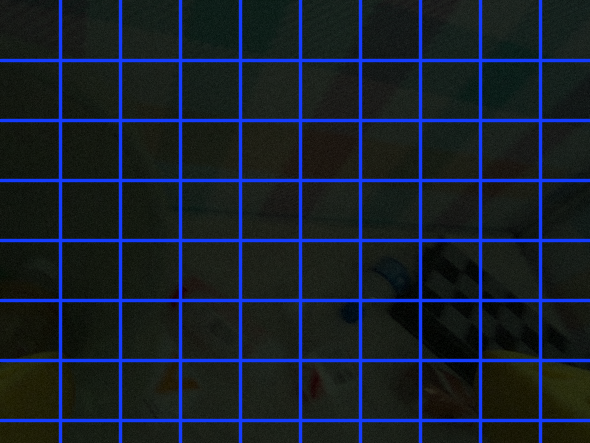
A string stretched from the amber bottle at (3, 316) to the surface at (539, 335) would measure 28.4 in.
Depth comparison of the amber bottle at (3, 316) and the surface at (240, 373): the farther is the surface at (240, 373).
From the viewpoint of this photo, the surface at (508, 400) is 3.3 in away.
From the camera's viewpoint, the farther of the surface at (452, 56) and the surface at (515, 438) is the surface at (452, 56).
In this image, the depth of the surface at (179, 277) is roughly 19.5 in.
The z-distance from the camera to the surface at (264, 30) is 16.4 in.
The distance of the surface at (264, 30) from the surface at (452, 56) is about 9.0 in.
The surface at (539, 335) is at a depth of 27.2 in.
